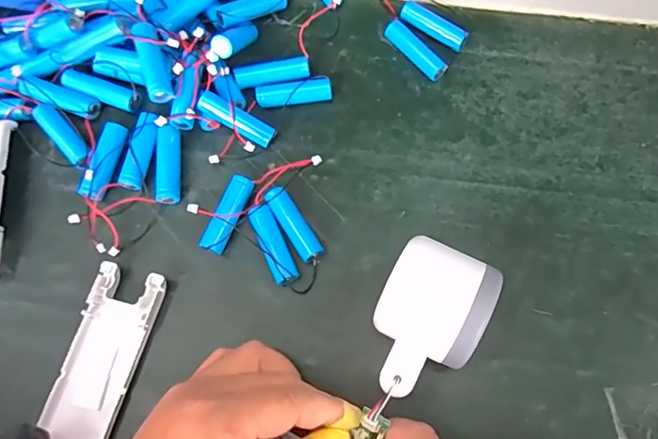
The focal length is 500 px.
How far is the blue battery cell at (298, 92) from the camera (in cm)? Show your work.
Edge pixels: (255, 97), (331, 88)
Real span ≈ 5.2 cm
Apparent span = √((331 − 255)² + (97 − 88)²) = 77 px
Depth = focal length × real span ÷ apparent span = 500 × 5.2 ÷ 77 = 33.8 cm
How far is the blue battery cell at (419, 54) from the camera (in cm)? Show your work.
Edge pixels: (387, 24), (442, 75)
Real span ≈ 5.3 cm
Apparent span = √((442 − 387)² + (75 − 24)²) = 75 px
Depth = focal length × real span ÷ apparent span = 500 × 5.3 ÷ 75 = 35.3 cm
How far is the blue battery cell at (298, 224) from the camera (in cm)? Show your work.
Edge pixels: (271, 187), (315, 257)
Real span ≈ 5.2 cm
Apparent span = √((315 − 271)² + (257 − 187)²) = 83 px
Depth = focal length × real span ÷ apparent span = 500 × 5.2 ÷ 83 = 31.3 cm
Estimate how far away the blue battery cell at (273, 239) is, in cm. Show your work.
Edge pixels: (256, 205), (289, 281)
Real span ≈ 5.1 cm
Apparent span = √((289 − 256)² + (281 − 205)²) = 83 px
Depth = focal length × real span ÷ apparent span = 500 × 5.1 ÷ 83 = 30.7 cm
